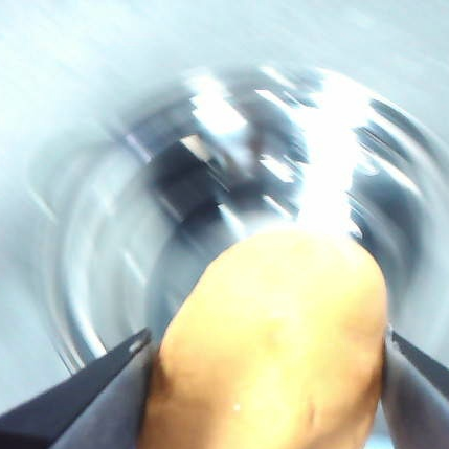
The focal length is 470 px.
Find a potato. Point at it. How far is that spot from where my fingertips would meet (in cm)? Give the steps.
Where the fingertips would meet: pixel (264, 340), depth: about 13.4 cm
Potato: pixel (267, 372), depth: about 9.9 cm
Forward = object depth - fingertip depth = 9.9 - 13.4 = -3.5 cm
Right of the fingertips: about 0.1 cm
Down from the fingertips: about 0.0 cm
Total distance = sqrt(forward^2 + right^2 + down^2) = sqrt((-3.5)^2 + 0.1^2 + 0.0^2) = 3.5 cm
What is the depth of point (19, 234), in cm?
41.0
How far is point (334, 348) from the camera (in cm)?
10.5
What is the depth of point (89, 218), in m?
0.279
